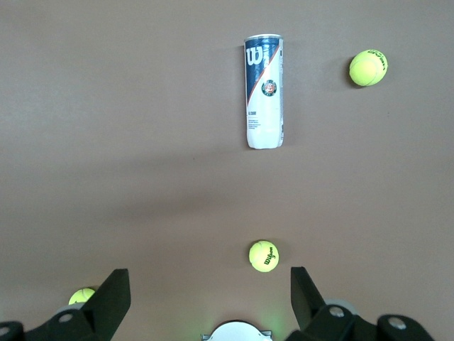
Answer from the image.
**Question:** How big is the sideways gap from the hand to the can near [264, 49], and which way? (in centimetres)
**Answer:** right by 7.9

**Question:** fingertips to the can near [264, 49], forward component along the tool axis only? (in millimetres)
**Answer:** 362

